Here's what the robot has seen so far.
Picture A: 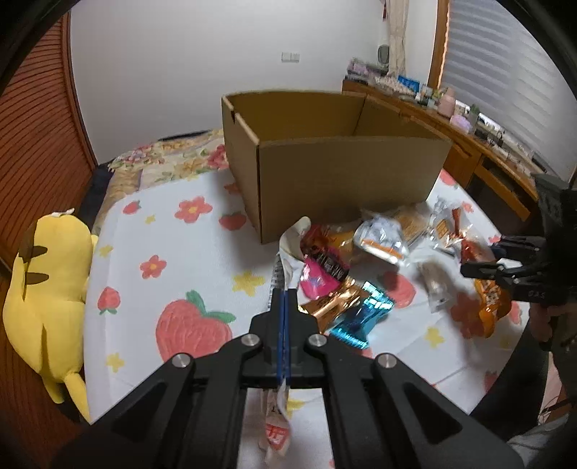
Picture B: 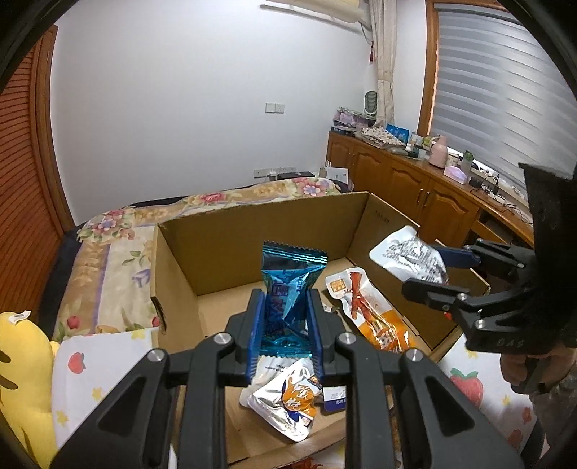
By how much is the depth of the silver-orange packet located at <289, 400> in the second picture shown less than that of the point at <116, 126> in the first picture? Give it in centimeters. 113.7 cm
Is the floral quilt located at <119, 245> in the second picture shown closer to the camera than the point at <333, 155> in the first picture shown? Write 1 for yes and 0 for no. 0
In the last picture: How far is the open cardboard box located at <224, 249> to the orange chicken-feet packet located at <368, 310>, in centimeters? 20.5 cm
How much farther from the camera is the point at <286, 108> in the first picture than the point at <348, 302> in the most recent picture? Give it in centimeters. 7.1 cm
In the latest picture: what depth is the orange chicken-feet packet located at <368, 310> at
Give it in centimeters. 27.3 cm
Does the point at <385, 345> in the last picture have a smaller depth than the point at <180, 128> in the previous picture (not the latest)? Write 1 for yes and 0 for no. 1
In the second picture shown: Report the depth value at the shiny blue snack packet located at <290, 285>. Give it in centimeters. 12.0 cm
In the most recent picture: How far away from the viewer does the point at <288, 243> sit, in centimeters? 30.7 cm
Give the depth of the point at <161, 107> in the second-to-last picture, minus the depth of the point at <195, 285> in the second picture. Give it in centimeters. 113.1 cm
